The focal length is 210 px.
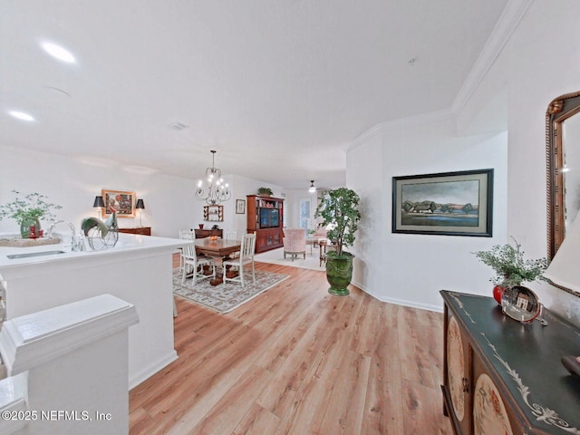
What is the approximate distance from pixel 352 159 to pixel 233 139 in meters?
2.12

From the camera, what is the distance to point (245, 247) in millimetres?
3736

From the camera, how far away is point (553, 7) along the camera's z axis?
1045 millimetres

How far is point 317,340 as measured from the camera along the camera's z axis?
2137 mm

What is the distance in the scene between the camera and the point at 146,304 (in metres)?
1.68

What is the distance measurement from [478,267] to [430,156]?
1.46 m

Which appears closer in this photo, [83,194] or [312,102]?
[312,102]

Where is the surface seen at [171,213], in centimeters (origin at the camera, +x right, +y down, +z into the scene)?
(-371, -13, 646)

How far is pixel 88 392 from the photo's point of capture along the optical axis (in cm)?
47

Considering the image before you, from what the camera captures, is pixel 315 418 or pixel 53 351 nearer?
pixel 53 351

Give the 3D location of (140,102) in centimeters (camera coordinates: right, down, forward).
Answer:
(-169, -130, 234)

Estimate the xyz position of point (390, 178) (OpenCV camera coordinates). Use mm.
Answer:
(1417, -545, 2912)

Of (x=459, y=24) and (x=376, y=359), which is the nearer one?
(x=459, y=24)

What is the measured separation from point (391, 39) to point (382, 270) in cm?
265

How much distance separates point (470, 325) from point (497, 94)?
72.5 inches

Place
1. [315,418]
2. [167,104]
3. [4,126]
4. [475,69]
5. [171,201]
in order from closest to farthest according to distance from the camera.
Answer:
1. [315,418]
2. [475,69]
3. [167,104]
4. [4,126]
5. [171,201]

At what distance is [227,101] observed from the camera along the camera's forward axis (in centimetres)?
230

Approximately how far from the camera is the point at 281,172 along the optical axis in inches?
234

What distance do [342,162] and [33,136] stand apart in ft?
18.4

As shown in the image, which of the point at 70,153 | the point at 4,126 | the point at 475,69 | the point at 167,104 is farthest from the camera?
the point at 70,153

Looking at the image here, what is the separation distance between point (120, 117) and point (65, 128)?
1.11 metres

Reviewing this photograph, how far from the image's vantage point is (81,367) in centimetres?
45

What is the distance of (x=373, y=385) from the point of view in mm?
1601
